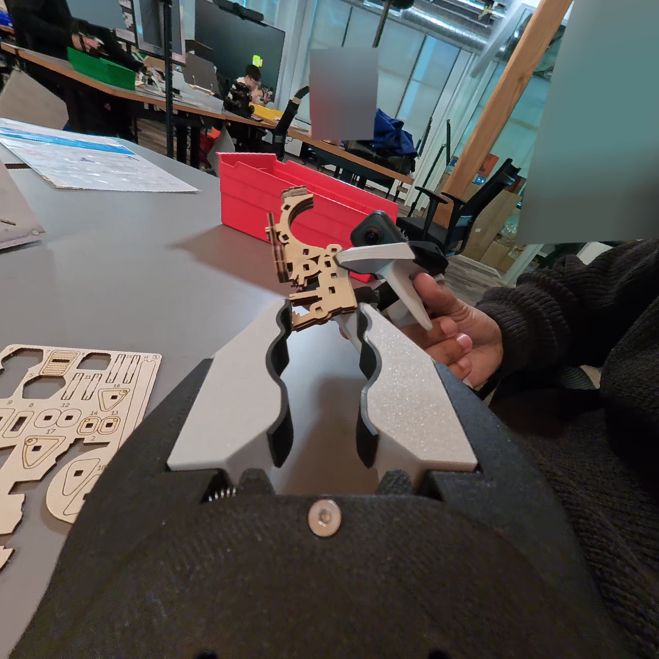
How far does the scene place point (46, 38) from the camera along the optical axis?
79.31 inches

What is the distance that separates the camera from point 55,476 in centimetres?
14.1

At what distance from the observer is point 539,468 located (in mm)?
168

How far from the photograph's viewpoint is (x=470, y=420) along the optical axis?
0.073 metres

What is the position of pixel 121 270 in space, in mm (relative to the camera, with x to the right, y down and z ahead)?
(-217, -62, 289)

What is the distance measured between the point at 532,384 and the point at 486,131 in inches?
107.31

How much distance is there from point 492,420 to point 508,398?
0.277 m

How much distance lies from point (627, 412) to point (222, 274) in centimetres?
39.3

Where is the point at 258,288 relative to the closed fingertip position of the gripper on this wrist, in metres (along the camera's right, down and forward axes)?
(-0.088, -0.036, 0.191)

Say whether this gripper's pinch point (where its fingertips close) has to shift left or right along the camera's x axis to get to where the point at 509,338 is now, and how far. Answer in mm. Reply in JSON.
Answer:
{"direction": "right", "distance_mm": 178}

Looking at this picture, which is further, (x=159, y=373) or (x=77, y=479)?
(x=159, y=373)

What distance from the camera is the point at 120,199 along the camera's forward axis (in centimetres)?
41.7

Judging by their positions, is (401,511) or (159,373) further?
(159,373)

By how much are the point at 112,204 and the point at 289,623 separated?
52.0 cm

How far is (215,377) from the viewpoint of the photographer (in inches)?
3.39

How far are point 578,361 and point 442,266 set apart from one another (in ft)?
0.734

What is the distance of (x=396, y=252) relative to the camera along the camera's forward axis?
0.549 feet

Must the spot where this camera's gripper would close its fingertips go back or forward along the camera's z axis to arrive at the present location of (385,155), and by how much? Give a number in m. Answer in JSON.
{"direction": "forward", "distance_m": 1.374}

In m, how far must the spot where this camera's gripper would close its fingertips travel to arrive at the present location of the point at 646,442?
0.212

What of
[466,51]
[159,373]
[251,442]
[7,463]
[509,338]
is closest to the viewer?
[251,442]

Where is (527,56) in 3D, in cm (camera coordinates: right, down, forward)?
(140.1, -193.9, 196.1)

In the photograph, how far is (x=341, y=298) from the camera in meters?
0.145

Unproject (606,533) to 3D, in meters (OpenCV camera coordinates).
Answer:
(0.134, 0.098, 0.133)

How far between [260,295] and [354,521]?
0.309m

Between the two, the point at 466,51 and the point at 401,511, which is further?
the point at 466,51

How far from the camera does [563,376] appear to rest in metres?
0.311

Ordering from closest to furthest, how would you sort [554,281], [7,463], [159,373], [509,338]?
[7,463], [159,373], [509,338], [554,281]
